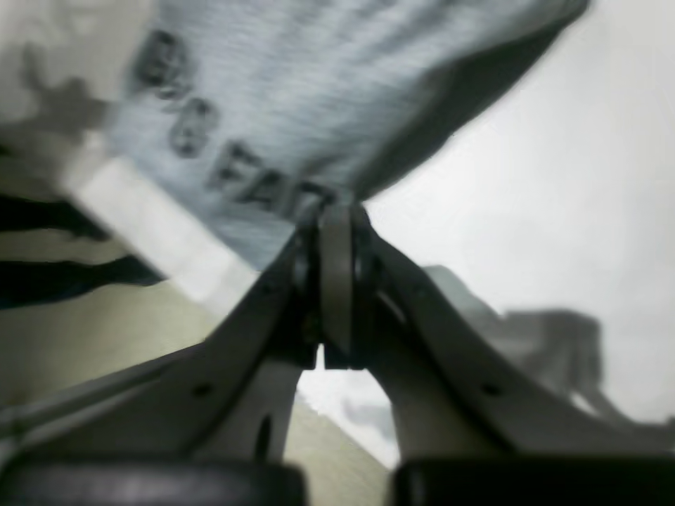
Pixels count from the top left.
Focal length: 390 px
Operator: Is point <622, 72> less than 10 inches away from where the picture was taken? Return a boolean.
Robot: true
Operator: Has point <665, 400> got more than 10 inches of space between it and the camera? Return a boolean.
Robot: false
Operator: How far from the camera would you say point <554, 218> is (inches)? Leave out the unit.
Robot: 6.8
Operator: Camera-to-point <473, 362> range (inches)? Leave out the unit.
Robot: 2.5
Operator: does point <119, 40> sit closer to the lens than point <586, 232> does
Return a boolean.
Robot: false
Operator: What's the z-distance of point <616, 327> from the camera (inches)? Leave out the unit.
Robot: 6.7
